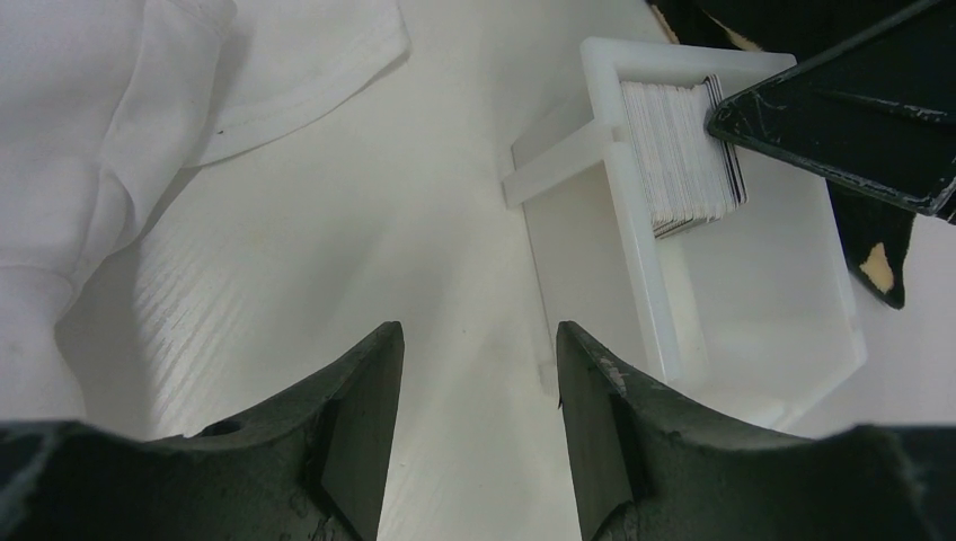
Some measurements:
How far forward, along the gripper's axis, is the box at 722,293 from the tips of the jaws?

7.4 cm

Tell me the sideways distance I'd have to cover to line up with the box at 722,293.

right by 12.9 cm

